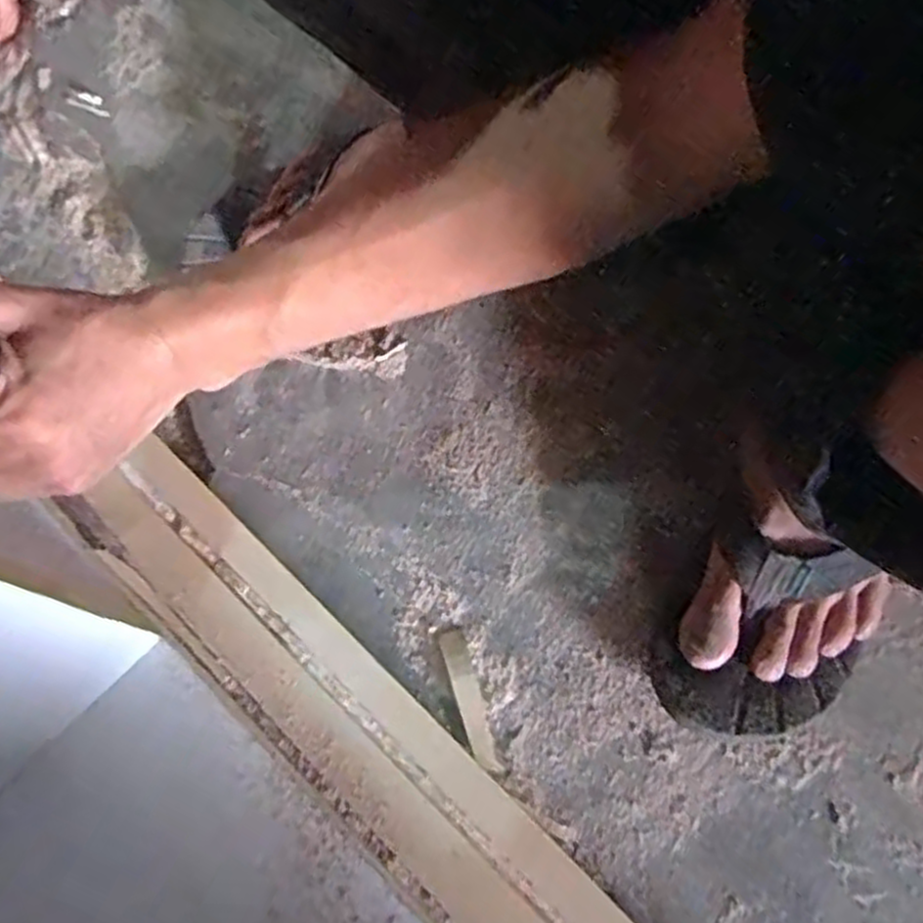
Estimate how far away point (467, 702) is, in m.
0.443
